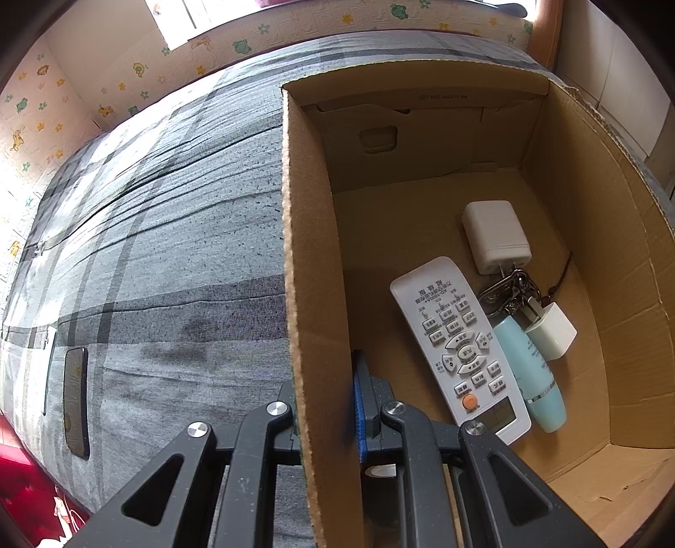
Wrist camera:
Along the camera's viewing axis, point column 138, row 441 is 16 cm out.
Looking at point column 220, row 240 and point column 534, row 379, the one further back is point column 220, row 240.
From the camera's viewpoint, the closer of point column 263, row 438 and point column 378, row 333 is point column 263, row 438.
Along the camera's viewing axis, point column 280, row 475 is 14 cm out.
Point column 337, row 189 has a depth from the camera of 22 cm.
